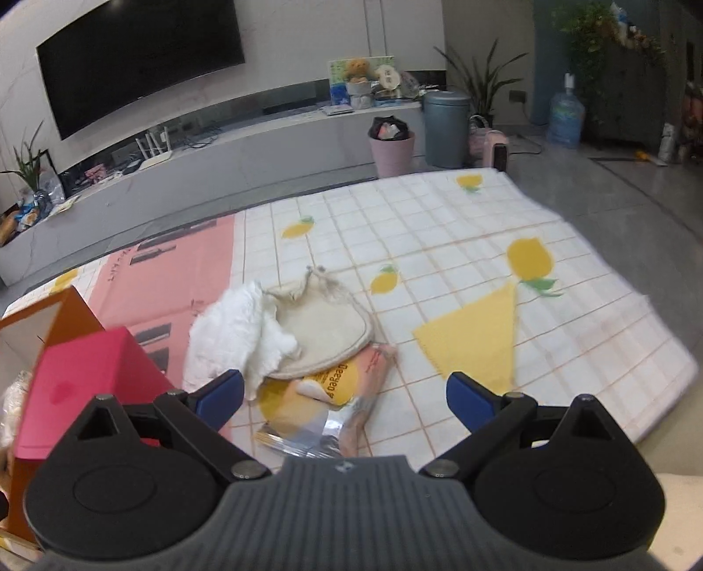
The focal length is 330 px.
Looking at this photo, would you say the snack packet near (325,409) is nearer to the camera than the white fluffy cloth near (233,334)? Yep.
Say which is more distant from the camera: the spot at pixel (211,46) or the spot at pixel (396,410). The spot at pixel (211,46).
camera to the spot at pixel (191,266) distance pls Approximately 46.5 cm.
depth from camera for the yellow triangular cloth near (475,338) Approximately 31.2 cm.
I'd like to know which is nearer the camera: the spot at pixel (127,299) or the spot at pixel (400,358). The spot at pixel (400,358).
Tell me how far into the scene the cream drawstring pouch near (321,330) sits, measured from the camera. Approximately 33.9 cm.
How far away does the spot at pixel (149,416) sit from the point where this was shot? Approximately 7.5 cm.
